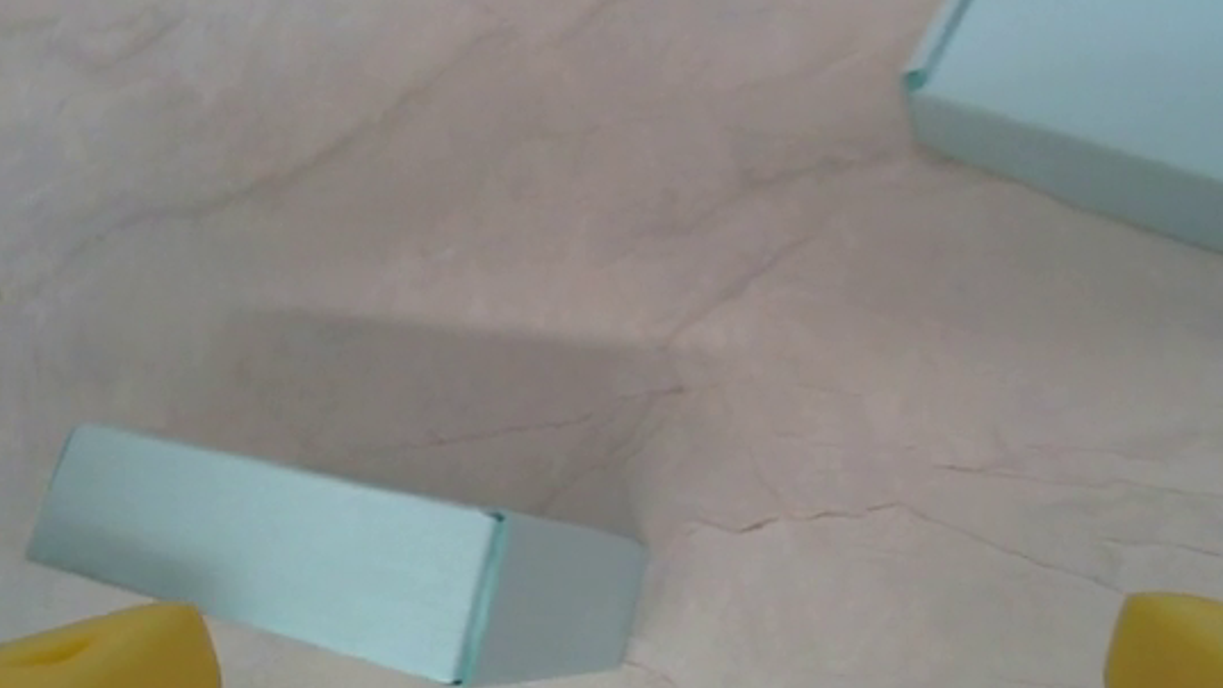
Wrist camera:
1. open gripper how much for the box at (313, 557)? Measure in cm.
Probably around 4.0 cm.
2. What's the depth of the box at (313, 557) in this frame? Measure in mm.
It's 224 mm away.
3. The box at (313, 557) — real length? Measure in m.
It's about 0.180 m long.
